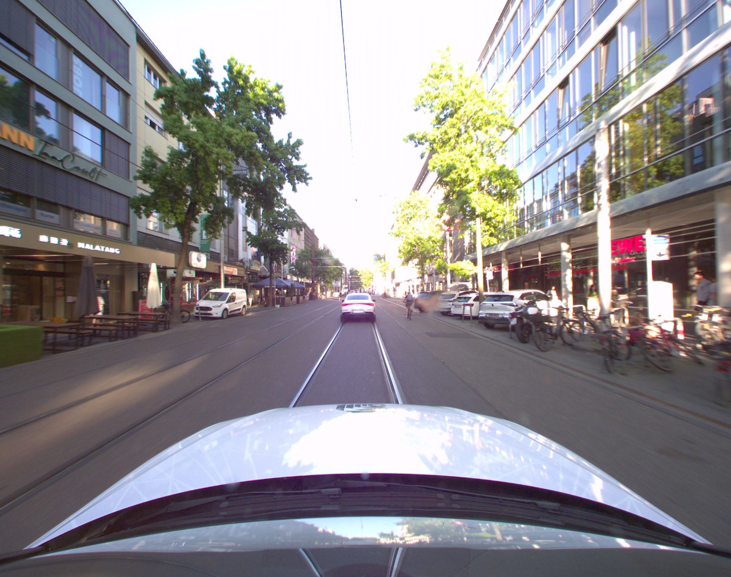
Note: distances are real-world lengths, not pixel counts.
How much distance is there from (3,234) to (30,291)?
17.3 ft

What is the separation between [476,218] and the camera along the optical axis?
15.3m

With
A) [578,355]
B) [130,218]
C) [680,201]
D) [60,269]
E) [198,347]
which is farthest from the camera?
[130,218]

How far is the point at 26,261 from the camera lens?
40.8 ft

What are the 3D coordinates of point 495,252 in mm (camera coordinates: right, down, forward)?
(9047, -2509, 21663)

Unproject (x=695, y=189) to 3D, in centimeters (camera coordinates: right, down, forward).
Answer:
(912, -272, 871)

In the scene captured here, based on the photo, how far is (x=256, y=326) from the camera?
555 inches

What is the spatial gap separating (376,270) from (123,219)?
6038cm

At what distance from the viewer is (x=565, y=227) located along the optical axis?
46.6 feet

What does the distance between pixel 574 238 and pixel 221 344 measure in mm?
16471

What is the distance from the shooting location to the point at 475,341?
968 centimetres

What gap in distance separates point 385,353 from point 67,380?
6280 mm

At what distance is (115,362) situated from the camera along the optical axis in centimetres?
687

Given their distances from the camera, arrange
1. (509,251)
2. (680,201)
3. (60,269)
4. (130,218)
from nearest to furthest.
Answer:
(680,201) < (60,269) < (130,218) < (509,251)

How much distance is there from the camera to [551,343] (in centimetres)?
913

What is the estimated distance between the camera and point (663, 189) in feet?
31.4

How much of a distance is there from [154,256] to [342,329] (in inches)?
439

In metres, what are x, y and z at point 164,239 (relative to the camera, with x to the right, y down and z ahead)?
(-13.71, -3.32, 20.35)

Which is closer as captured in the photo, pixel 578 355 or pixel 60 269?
pixel 578 355

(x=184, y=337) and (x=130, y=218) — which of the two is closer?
(x=184, y=337)

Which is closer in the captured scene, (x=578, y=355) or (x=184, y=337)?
(x=578, y=355)

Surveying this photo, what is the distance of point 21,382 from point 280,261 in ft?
94.0

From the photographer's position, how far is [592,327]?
8.72 metres
